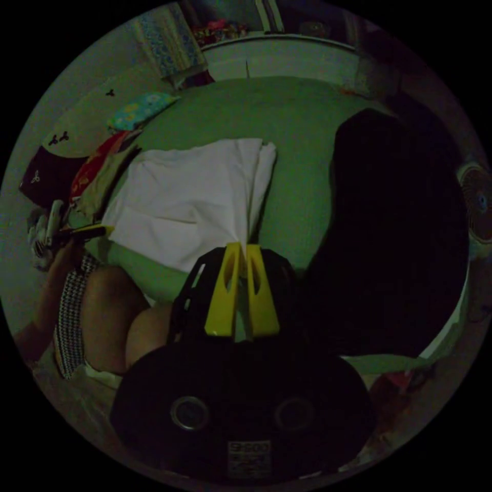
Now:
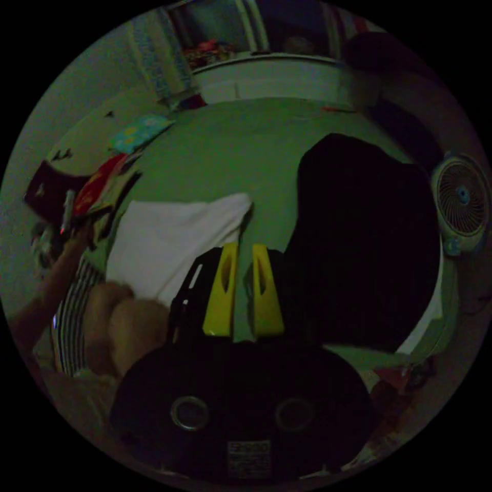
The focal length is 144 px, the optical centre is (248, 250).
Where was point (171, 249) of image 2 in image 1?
[164, 236]
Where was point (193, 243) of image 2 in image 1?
[188, 231]
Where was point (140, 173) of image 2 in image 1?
[139, 149]
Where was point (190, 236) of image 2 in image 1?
[185, 222]
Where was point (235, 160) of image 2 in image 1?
[241, 137]
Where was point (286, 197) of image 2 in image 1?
[299, 183]
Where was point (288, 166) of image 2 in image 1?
[303, 148]
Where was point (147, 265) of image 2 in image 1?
[139, 253]
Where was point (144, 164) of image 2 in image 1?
[143, 142]
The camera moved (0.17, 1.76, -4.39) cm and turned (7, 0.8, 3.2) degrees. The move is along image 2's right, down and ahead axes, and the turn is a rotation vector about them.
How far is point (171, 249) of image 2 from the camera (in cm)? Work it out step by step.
Match in image 1: (164, 236)
Lens distortion: too large to triangulate
Depth ≈ 31.5 cm
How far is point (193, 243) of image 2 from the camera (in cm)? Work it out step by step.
Match in image 1: (188, 231)
Lens distortion: small
Without the rotation = (188, 231) rotated by (-7, -0.8, -3.2) degrees = (186, 252)
Shift in y = 252 − 243 = 9 px, too small to triangulate
Depth ≈ 30.6 cm
